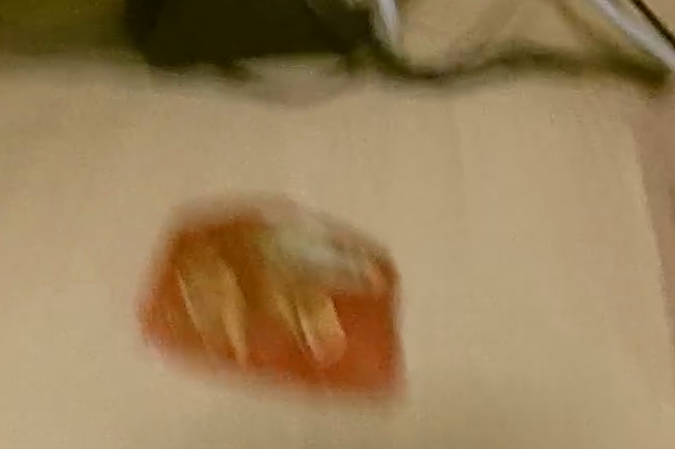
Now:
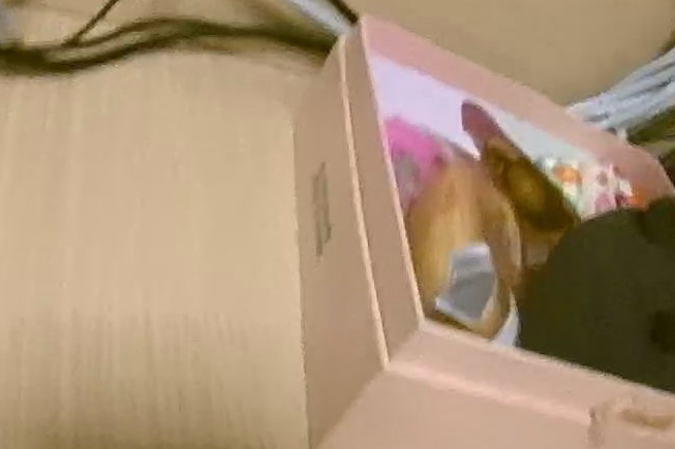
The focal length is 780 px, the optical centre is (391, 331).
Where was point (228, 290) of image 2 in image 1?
[607, 276]
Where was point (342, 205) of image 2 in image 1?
out of view
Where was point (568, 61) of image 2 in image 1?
out of view
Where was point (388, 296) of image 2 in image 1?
out of view
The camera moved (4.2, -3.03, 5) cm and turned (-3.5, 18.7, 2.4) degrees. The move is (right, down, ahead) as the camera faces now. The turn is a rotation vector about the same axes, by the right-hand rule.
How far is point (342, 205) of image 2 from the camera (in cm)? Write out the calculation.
In image 1: out of view, so can't triangulate
Depth by eye ≈ 28.5 cm
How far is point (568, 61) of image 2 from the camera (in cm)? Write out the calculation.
In image 1: out of view, so can't triangulate
Depth by eye ≈ 44.4 cm
